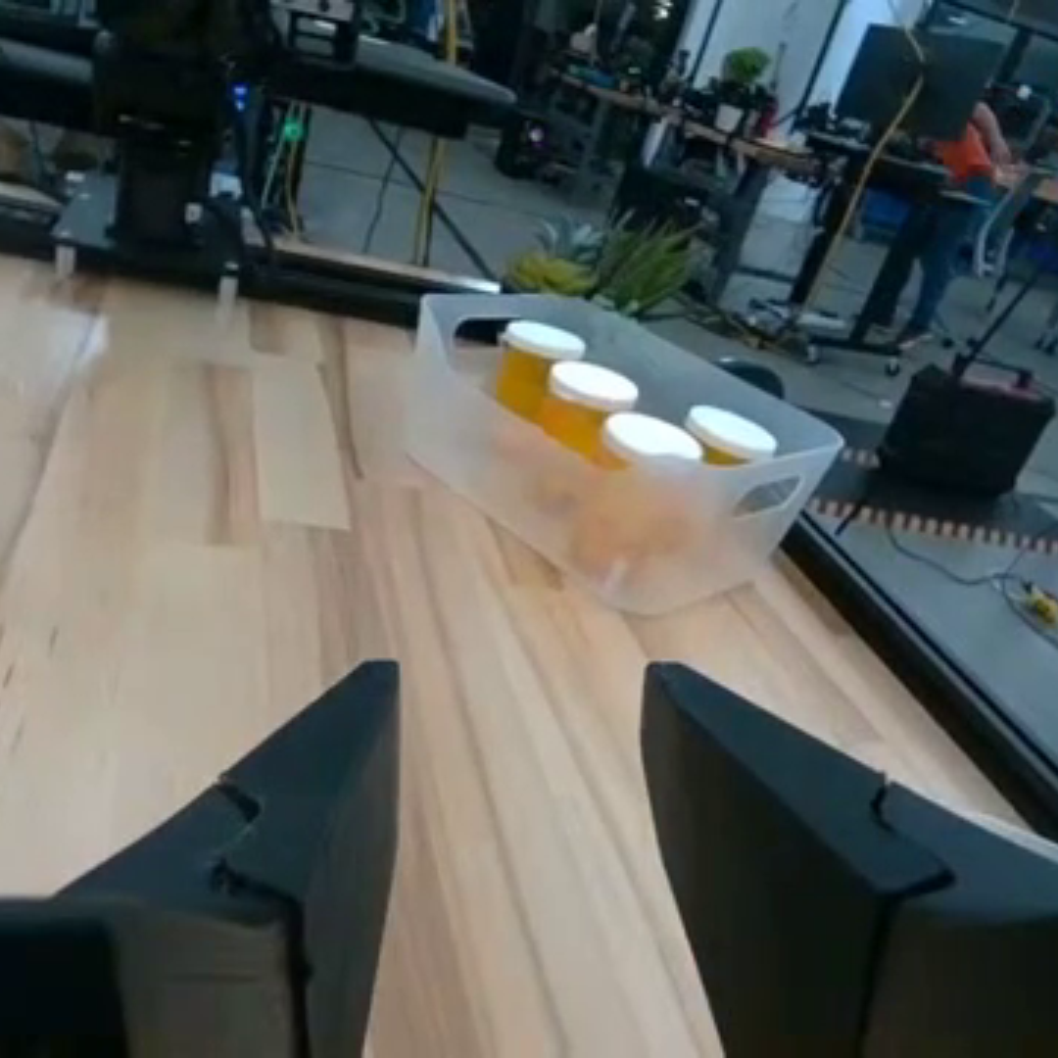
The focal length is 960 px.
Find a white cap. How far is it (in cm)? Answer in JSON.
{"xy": [727, 430], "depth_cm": 47.0}
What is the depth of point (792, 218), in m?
4.61
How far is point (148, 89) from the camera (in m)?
0.59
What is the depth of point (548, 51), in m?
4.41
